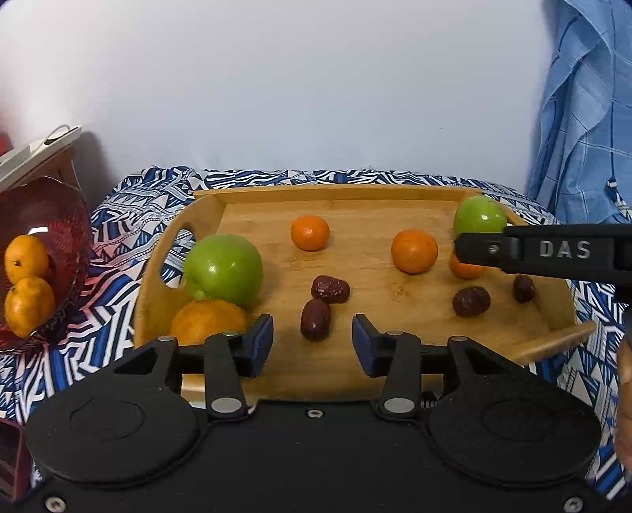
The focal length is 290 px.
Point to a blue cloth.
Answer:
(584, 118)

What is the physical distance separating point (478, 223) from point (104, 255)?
16.18 inches

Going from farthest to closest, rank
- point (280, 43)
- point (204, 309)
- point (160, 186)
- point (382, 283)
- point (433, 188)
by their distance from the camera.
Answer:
point (160, 186)
point (280, 43)
point (433, 188)
point (382, 283)
point (204, 309)

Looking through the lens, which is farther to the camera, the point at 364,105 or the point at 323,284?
the point at 364,105

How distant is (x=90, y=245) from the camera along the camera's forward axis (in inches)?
9.22

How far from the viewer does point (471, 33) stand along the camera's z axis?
0.355 metres

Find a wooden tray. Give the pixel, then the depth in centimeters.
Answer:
[356,205], 33.6 centimeters

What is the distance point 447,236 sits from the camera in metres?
0.289

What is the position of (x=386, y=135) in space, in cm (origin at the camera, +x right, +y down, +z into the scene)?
(12.8, -20.2, 48.4)

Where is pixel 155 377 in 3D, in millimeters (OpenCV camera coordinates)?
(-44, 35, 67)

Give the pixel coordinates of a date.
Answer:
[315, 319]

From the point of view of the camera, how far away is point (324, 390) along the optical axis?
0.146 meters

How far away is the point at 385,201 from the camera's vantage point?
1.134 ft

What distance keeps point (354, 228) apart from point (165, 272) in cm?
19.3

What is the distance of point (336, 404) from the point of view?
62 millimetres

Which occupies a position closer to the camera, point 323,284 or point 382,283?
point 323,284

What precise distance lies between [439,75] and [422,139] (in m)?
0.126

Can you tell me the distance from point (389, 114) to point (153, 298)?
1.496ft

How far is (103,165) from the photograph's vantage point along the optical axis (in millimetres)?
487

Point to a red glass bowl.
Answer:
(51, 221)

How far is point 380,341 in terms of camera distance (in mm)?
101
